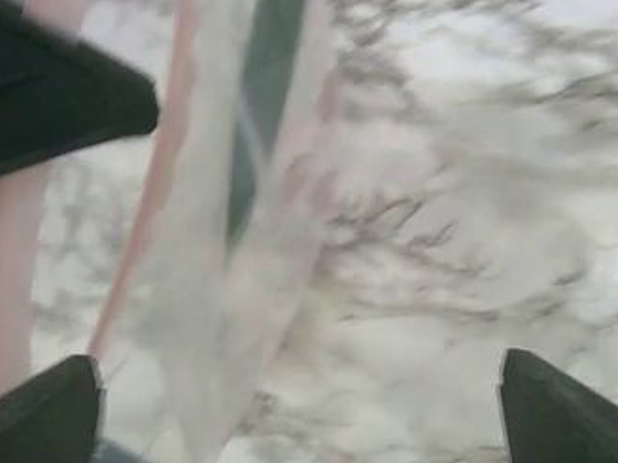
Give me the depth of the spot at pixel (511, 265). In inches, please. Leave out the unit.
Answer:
16.2
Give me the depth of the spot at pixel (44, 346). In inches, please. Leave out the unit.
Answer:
23.4
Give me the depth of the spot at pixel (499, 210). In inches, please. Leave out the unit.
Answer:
16.5
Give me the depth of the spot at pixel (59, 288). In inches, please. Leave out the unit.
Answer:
23.5
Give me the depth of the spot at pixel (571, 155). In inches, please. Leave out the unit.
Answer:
15.9
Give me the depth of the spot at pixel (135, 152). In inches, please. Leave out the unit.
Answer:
22.8
